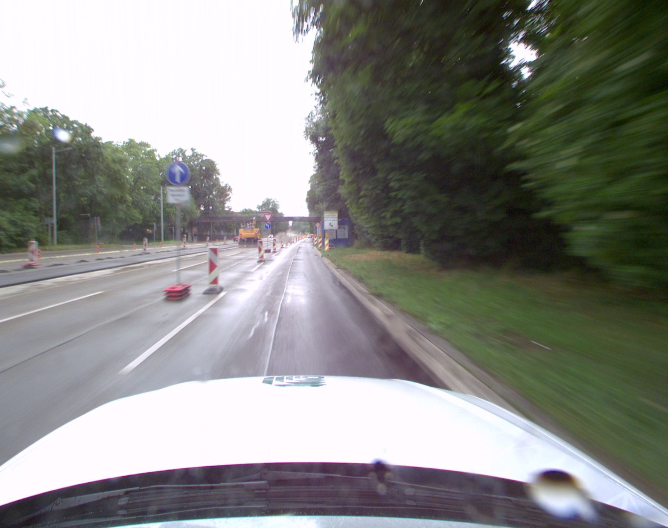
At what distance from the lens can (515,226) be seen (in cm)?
1065

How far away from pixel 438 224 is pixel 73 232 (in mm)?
47274

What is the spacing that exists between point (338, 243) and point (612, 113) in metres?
31.7

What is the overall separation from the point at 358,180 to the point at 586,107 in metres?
6.83

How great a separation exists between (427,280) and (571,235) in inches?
183

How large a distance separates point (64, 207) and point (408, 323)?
48.6 m

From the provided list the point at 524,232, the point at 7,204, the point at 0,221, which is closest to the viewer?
the point at 524,232

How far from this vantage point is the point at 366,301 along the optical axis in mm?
8553

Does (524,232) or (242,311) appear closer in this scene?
(242,311)

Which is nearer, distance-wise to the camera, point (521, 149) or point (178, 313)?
point (521, 149)

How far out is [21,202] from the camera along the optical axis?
108 feet

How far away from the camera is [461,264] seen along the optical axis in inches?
447

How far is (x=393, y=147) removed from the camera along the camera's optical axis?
1085 centimetres

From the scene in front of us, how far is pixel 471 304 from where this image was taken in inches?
267

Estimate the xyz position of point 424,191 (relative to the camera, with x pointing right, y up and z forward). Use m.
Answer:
(2.52, 2.07, 11.07)

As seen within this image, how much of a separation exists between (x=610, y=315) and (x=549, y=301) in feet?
5.11

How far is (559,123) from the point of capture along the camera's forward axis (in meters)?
5.30

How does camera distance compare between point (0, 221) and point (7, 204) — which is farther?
point (7, 204)

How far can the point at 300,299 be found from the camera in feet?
30.2

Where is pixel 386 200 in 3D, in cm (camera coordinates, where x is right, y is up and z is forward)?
(143, 181, 1100)

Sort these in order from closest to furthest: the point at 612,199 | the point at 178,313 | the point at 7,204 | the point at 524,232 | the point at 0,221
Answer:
the point at 612,199 → the point at 178,313 → the point at 524,232 → the point at 0,221 → the point at 7,204

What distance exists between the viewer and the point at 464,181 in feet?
36.7

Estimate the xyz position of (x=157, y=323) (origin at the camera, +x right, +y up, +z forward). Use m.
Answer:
(-3.15, -1.04, 6.48)
